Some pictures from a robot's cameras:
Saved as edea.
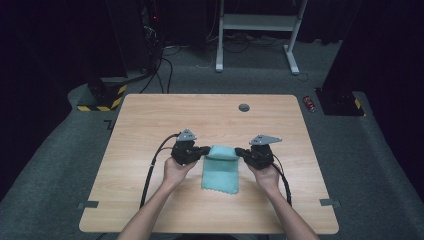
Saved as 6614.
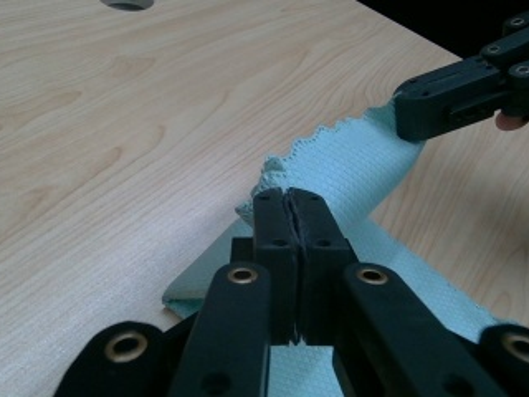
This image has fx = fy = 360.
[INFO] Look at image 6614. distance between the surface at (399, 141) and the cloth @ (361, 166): 3.4 cm
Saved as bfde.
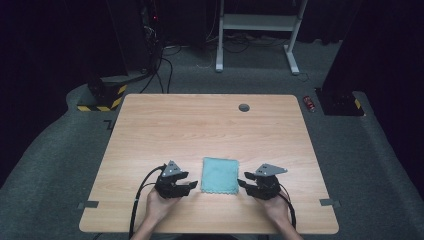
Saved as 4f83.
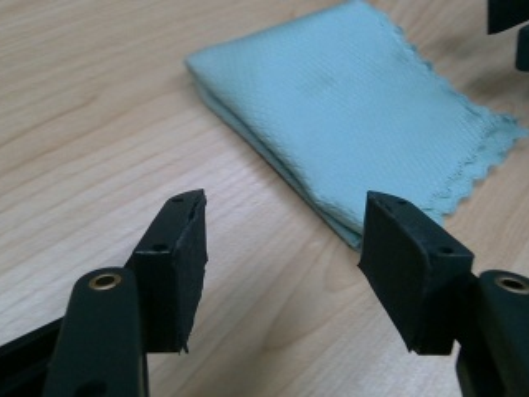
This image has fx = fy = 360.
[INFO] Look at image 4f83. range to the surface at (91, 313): 5.8 cm
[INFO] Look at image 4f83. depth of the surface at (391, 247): 8.3 cm
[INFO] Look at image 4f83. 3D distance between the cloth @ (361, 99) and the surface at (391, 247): 12.4 cm
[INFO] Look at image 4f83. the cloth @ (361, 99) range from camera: 18.8 cm
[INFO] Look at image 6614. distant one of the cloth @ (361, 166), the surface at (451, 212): The surface at (451, 212)
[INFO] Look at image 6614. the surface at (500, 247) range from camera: 24.1 cm
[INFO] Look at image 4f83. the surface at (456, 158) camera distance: 17.9 cm
